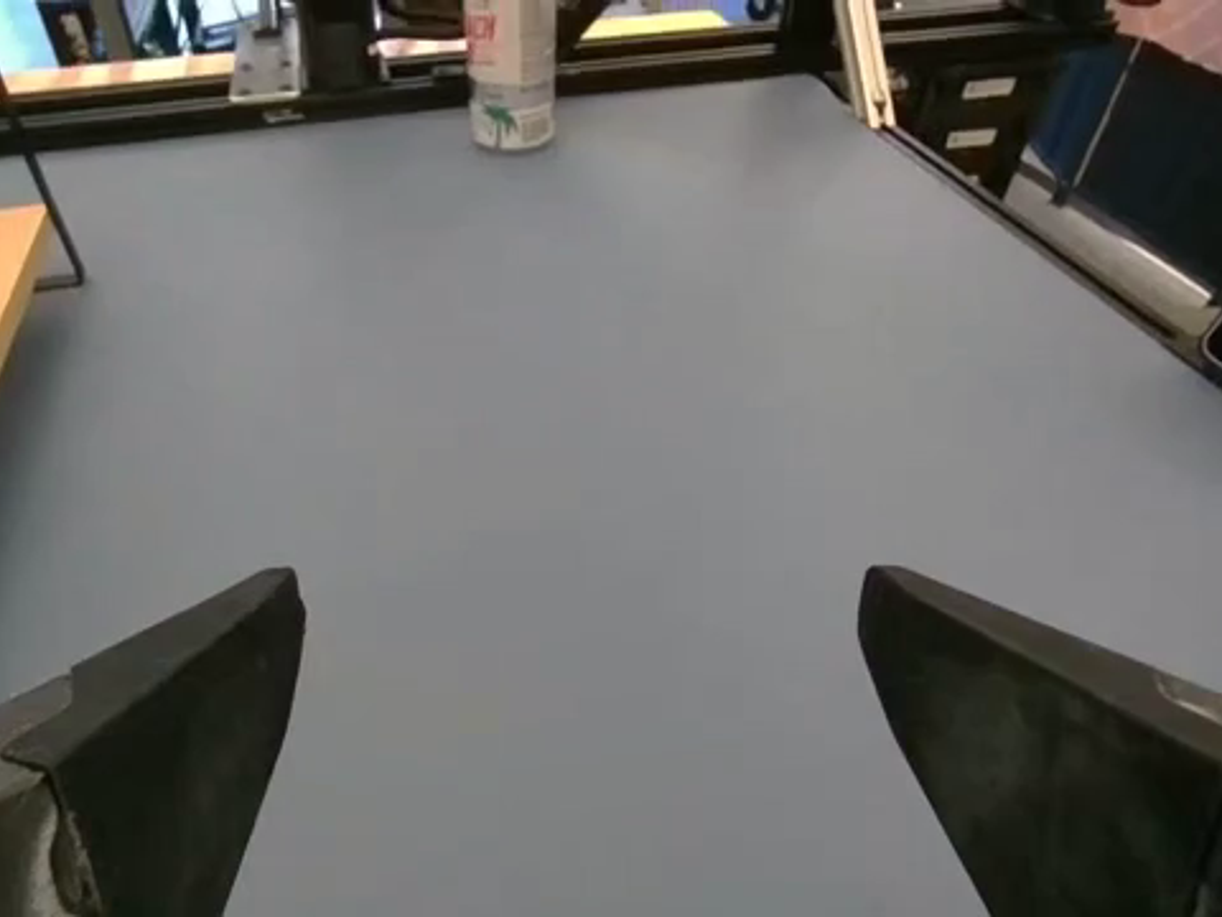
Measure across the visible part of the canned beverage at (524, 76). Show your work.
True size ≈ 6.2 cm
Edges: (469, 76), (556, 76)
Size in pixels = 556 − 469 = 87 px
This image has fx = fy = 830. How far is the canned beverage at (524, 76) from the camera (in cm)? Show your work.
Distance from the camera = focal length × true size ÷ size in pixels = 830 × 6.2 ÷ 87 = 59.1 cm
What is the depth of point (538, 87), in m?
0.594
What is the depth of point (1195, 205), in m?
2.082
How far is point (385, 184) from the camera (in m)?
0.595
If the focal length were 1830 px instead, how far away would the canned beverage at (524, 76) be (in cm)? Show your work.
Distance from the camera = focal length × true size ÷ size in pixels = 1830 × 6.2 ÷ 87 = 130.4 cm
